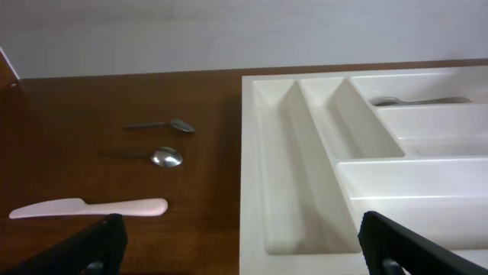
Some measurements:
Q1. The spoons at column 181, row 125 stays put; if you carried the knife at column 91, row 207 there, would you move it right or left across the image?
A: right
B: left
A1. A

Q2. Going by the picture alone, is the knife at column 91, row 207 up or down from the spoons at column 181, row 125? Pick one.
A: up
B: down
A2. B

